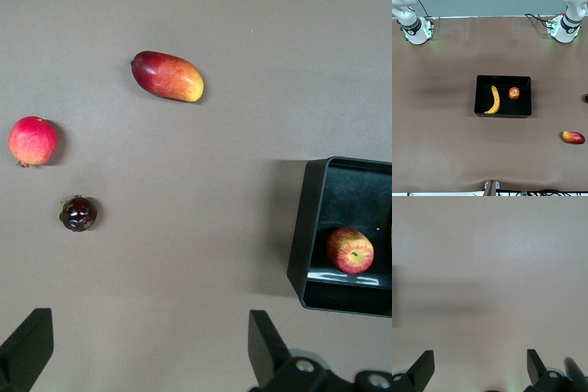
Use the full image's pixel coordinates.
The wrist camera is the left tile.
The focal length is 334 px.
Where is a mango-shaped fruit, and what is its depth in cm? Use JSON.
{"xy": [167, 76], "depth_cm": 51.4}
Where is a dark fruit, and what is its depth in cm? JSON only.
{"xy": [78, 213], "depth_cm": 56.2}
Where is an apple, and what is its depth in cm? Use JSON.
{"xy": [349, 251], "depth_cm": 54.2}
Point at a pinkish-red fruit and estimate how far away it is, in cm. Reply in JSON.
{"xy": [34, 140], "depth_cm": 52.4}
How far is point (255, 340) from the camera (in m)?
0.138
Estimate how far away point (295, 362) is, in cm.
10.8
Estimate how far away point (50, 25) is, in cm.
55.9
